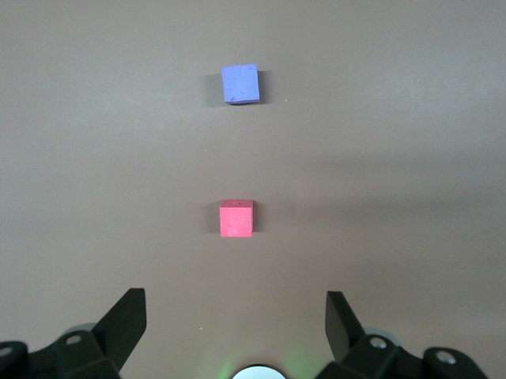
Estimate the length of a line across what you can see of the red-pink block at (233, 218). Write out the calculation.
Actual span ≈ 6.2 cm
Edge pixels: (220, 218), (253, 218)
Apparent span = 253 - 220 = 33 px
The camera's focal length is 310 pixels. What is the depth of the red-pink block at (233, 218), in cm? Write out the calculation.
Distance from the camera = focal length * actual span / apparent span = 310 * 6.2 / 33 = 58.2 cm
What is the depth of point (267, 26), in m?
0.556
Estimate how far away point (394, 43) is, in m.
0.557
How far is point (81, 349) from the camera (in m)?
0.100
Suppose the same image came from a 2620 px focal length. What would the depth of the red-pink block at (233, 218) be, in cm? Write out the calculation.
Distance from the camera = focal length * actual span / apparent span = 2620 * 6.2 / 33 = 492.2 cm
